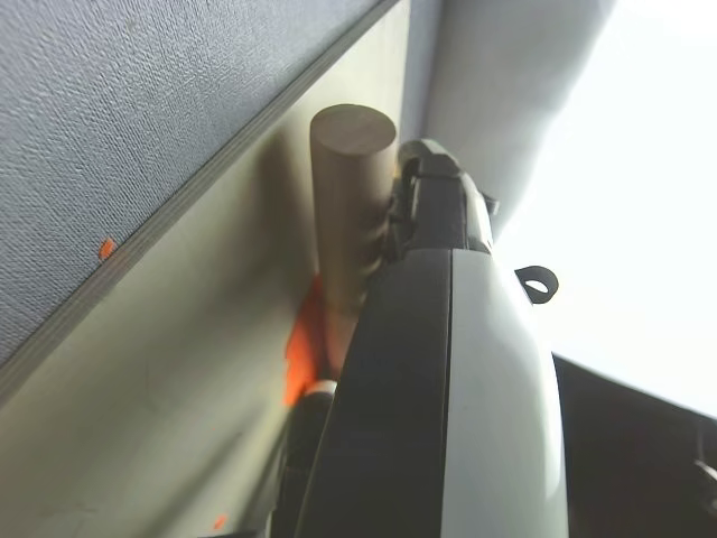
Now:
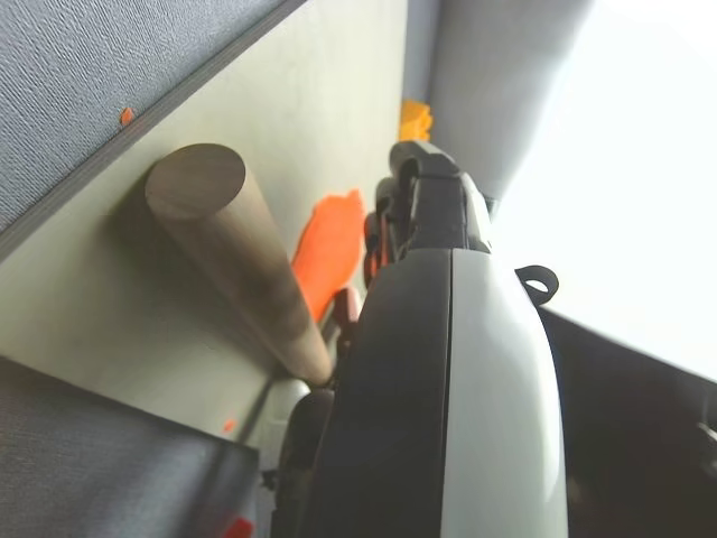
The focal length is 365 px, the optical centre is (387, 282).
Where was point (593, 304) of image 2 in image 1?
[586, 342]
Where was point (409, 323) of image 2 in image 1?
on the gripper
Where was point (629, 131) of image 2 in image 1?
[622, 181]
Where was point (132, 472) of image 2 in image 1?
out of view
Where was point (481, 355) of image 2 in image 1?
on the gripper
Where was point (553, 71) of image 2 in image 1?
[548, 124]
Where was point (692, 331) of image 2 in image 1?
[685, 368]
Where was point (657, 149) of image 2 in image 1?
[649, 198]
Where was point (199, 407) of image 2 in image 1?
[186, 516]
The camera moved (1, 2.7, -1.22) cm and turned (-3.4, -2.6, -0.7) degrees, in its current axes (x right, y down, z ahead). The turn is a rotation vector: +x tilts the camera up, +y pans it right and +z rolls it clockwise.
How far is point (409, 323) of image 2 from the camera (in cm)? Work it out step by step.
Match in image 1: it moves with the camera, so can't triangulate
Depth: about 6.4 cm
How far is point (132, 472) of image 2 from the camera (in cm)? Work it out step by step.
Match in image 1: out of view, so can't triangulate
Depth: about 14.4 cm
